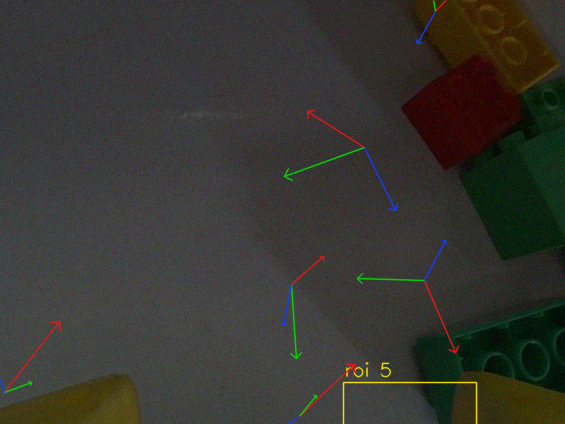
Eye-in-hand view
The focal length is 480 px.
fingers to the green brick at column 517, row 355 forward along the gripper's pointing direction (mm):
52
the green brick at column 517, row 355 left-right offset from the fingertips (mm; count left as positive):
-74
